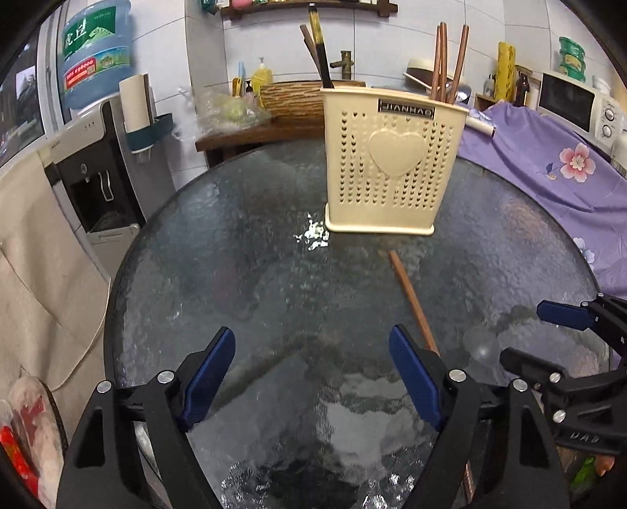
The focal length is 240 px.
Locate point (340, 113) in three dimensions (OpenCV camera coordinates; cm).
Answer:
(2.4, -13.0, 17.8)

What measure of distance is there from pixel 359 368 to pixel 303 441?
0.220 feet

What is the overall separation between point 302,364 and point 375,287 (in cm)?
9.8

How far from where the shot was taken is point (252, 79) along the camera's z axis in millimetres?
801

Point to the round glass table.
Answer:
[235, 255]

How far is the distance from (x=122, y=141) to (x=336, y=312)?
29.08 inches

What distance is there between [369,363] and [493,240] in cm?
25.1

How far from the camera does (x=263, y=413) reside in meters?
0.140

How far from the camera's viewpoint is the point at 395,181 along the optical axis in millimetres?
225

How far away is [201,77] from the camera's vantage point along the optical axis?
602mm

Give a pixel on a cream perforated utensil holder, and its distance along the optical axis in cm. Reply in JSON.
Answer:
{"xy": [392, 165], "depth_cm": 21.0}

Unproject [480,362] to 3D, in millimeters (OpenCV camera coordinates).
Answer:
(140, 83, 152)

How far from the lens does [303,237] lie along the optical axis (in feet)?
0.891

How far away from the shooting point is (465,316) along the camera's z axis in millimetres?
187

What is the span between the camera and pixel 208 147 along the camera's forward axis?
0.674m

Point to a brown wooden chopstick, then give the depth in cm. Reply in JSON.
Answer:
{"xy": [412, 302], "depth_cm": 19.6}

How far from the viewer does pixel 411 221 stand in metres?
0.259

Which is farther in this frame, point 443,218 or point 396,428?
point 443,218

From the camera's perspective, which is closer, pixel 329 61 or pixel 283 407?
pixel 283 407

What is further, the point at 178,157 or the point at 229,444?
the point at 178,157
